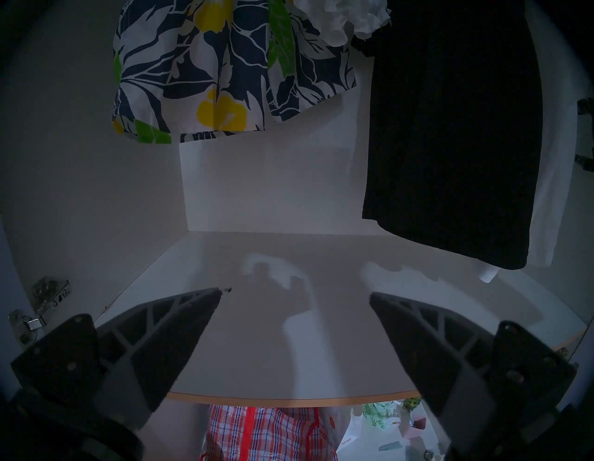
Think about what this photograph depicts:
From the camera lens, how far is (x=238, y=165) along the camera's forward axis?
2.204 feet

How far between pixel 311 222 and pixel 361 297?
349 millimetres

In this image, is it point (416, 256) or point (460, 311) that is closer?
point (460, 311)

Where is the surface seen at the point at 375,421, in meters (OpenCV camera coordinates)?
(0.361, 0.868, 0.899)

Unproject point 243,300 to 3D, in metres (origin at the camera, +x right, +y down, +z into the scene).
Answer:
(-0.103, 0.135, 0.433)

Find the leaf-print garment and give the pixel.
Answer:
(224,80)

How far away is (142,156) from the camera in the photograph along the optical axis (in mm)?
489

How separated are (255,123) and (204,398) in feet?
1.32

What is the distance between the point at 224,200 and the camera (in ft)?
2.34

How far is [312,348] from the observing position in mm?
335

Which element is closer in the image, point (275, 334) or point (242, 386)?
point (242, 386)

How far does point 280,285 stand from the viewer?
0.49 m

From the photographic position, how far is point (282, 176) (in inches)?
27.05

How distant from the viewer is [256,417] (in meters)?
0.68

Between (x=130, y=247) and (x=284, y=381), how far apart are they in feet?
1.42

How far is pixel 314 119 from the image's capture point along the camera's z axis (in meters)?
0.63

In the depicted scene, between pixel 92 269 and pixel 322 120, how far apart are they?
65.2cm

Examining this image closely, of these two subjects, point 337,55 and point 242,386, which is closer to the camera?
point 242,386
